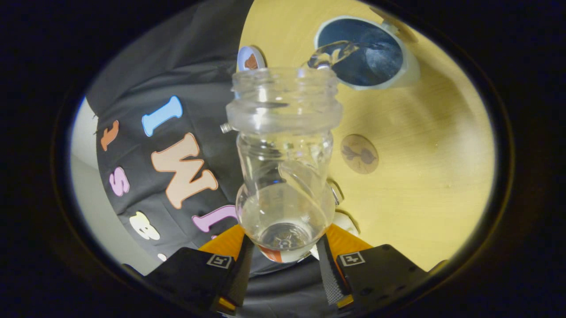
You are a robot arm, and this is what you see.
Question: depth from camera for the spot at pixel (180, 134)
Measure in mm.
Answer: 611mm

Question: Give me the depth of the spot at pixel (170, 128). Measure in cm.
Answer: 59.0cm

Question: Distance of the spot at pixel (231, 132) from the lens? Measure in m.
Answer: 0.693m

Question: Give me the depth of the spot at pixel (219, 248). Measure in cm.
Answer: 7.7cm

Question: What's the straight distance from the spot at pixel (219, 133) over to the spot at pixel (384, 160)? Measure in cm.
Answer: 71.7cm

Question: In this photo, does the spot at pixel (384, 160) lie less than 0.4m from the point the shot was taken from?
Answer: yes

